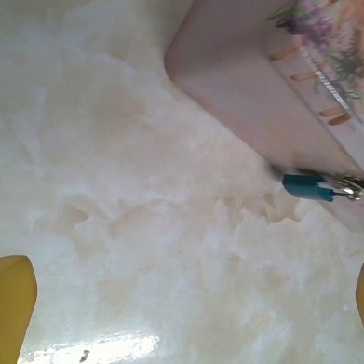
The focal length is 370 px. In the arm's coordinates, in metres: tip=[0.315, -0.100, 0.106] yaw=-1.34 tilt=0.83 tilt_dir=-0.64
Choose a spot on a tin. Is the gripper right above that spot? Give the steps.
Tin: pixel (274, 75)
Spot straight below the gripper: (65, 224)
Error right in the image ≈ 0.057 m
Error up in the image ≈ 0.065 m
Image right, in the arm's axes = (cos(yaw), sin(yaw)) = (cos(-1.34), sin(-1.34)) = (0.229, -0.973)
Image up, in the arm's axes = (-sin(yaw), cos(yaw)) = (0.973, 0.229)
Move = error right * image right + error up * image up = 0.057 * (0.229, -0.973) + 0.065 * (0.973, 0.229) = (0.076, -0.041) m
Goal = tip + move = (0.315, -0.100) + (0.076, -0.041) = (0.391, -0.141) m
Distance to move = sqrt(0.076^2 + (-0.041)^2) = 0.086 m
Lined up (within 0.02 m)? 0.086 >= 0.02, so no
